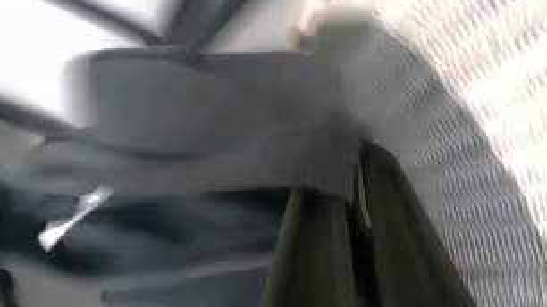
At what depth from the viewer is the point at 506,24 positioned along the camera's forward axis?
40.1 cm

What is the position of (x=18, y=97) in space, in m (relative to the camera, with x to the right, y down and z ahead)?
(-0.280, -0.062, 0.651)

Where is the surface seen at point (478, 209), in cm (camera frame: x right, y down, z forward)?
(19.0, 5.2, 52.9)

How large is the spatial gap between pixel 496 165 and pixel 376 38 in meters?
0.149

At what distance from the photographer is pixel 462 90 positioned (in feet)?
1.534

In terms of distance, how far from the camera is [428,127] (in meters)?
0.517

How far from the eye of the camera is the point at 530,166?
1.508 feet

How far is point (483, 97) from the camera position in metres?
0.455

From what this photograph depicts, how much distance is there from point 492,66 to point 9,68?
506 millimetres

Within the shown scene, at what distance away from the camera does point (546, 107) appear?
0.418 m

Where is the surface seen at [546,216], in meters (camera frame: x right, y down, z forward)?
(0.227, 0.053, 0.472)

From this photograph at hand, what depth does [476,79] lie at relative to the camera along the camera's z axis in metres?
0.449

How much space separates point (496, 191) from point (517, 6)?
7.04 inches

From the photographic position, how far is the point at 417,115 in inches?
20.23

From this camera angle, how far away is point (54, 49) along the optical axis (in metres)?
0.670
